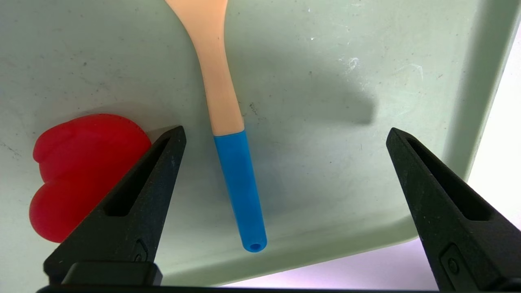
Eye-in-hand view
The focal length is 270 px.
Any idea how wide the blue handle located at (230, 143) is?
14mm
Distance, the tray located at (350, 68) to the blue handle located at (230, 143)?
62mm
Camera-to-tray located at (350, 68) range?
117mm
